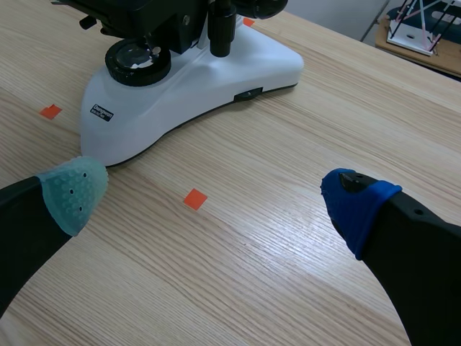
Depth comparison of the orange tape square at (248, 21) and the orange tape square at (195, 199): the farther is the orange tape square at (248, 21).
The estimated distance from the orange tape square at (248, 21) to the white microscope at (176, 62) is 24.0 centimetres.
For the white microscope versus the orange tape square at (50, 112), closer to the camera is the white microscope.
